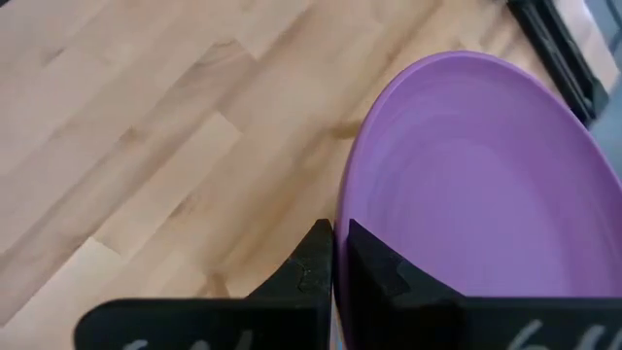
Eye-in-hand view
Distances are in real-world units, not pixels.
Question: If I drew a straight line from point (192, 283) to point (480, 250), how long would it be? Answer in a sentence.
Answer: The actual distance between point (192, 283) and point (480, 250) is close to 32.7 cm.

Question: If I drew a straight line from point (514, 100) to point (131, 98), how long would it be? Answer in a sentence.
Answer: The actual distance between point (514, 100) and point (131, 98) is close to 34.7 cm.

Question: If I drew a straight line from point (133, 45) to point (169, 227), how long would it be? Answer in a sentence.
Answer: The actual distance between point (133, 45) and point (169, 227) is close to 20.1 cm.

